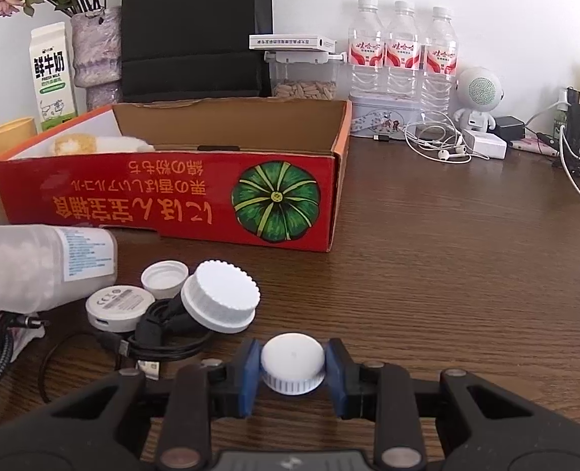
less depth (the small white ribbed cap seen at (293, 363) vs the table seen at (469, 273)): The small white ribbed cap
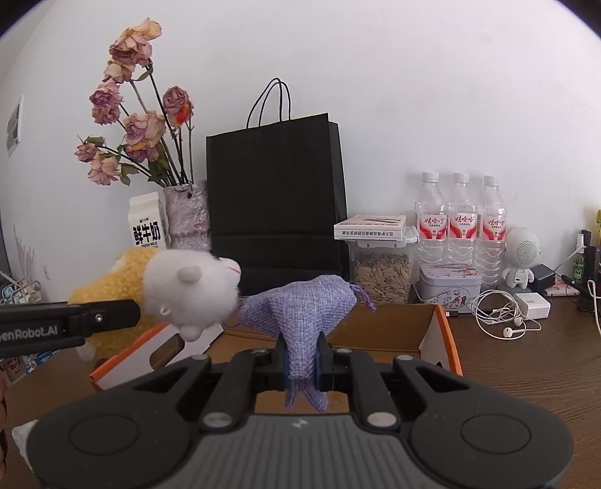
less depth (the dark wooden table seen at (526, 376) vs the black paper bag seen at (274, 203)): The dark wooden table
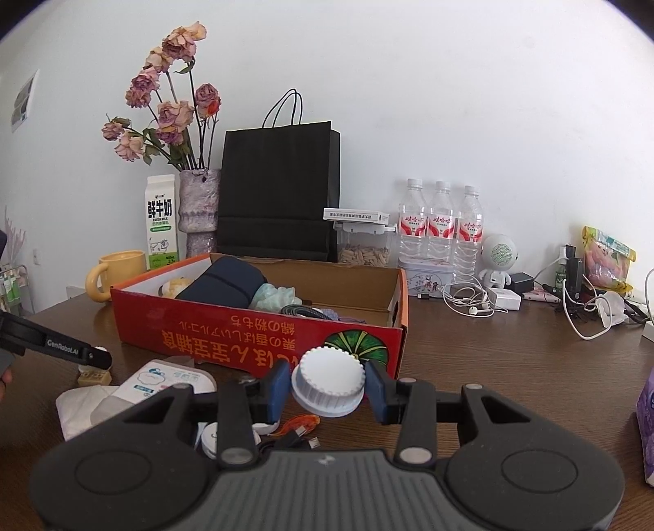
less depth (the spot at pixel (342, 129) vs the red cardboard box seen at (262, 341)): The red cardboard box seen at (262, 341)
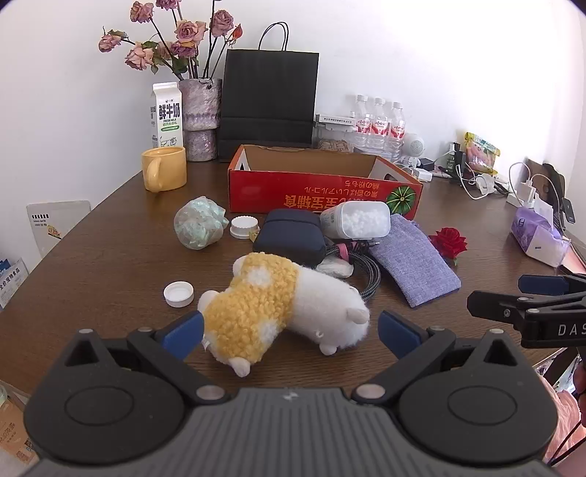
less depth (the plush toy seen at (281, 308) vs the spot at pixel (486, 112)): The plush toy seen at (281, 308)
